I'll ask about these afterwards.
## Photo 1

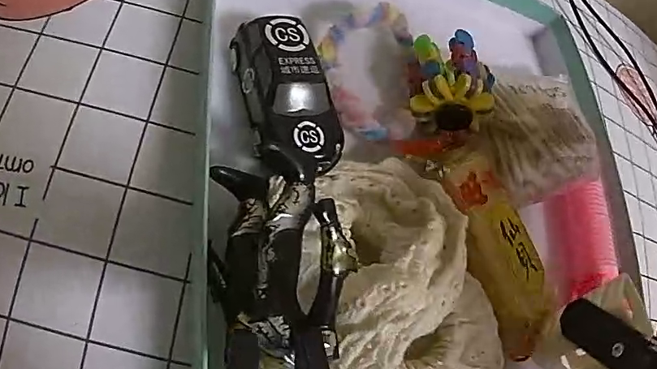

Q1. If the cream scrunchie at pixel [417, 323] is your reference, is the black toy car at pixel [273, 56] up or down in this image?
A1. up

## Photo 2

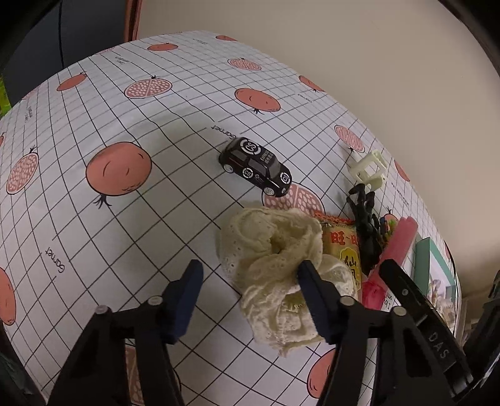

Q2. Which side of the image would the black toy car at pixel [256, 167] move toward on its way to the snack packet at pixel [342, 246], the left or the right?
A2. right

